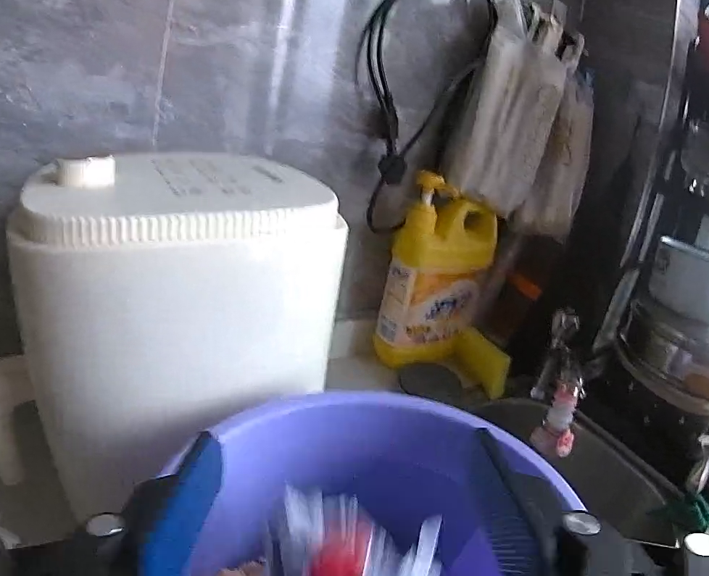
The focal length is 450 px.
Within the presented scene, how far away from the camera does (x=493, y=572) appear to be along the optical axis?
0.674 ft

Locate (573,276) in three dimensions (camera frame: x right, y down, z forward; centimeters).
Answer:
(32.0, -2.2, 60.0)

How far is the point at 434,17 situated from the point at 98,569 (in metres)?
0.551

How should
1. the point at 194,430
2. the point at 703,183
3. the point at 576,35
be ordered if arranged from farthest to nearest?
the point at 576,35 > the point at 703,183 > the point at 194,430

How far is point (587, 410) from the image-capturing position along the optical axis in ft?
1.744

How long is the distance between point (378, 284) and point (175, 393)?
15.46 inches

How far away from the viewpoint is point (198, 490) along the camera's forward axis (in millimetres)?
93

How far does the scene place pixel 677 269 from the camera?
1.596ft

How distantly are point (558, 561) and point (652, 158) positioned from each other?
61.9 centimetres

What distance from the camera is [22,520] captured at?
24.7 centimetres

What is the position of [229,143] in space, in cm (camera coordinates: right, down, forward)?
(-11.8, -14.0, 40.0)

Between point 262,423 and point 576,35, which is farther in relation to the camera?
point 576,35

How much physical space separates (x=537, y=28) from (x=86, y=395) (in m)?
0.594

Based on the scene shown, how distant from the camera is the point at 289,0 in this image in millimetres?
363

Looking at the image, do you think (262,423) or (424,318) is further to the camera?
(424,318)

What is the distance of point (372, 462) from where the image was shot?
0.237 meters

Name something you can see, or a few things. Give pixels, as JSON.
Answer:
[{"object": "purple bucket", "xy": [494, 439]}]

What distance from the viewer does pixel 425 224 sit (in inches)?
19.25
